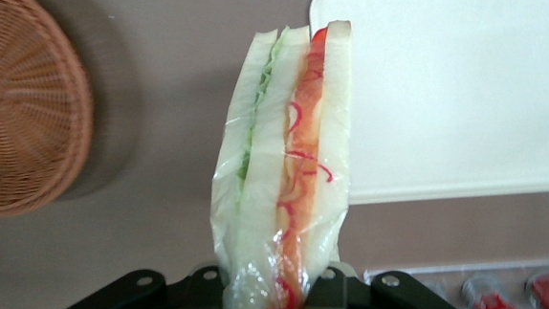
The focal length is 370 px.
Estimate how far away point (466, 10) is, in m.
0.404
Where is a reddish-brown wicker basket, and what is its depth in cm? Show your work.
Pixel: (45, 94)
Opposite edges: (46, 11), (46, 203)
Apparent size = 203 - 11 = 192 px
Physical size: about 21.7 cm
Depth = focal length * physical size / apparent size = 370 * 21.7 / 192 = 41.8 cm
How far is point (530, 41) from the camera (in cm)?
41.1
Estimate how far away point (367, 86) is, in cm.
43.1
